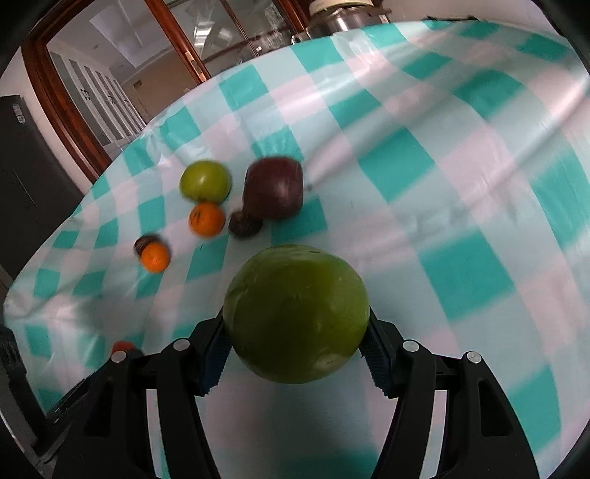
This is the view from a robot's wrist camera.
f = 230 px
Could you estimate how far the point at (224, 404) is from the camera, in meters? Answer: 0.124 m
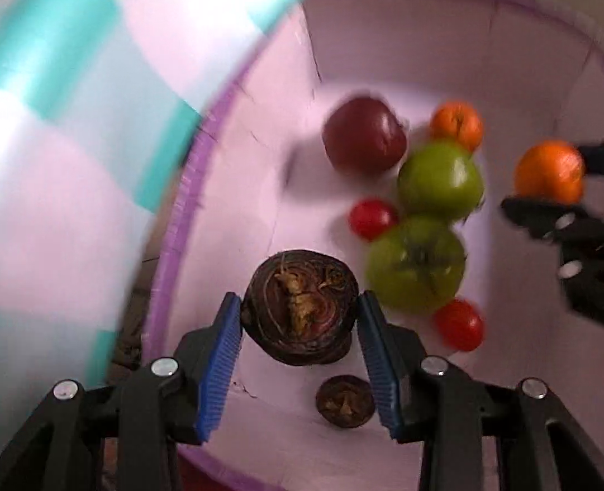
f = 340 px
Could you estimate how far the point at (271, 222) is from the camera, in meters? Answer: 0.263 m
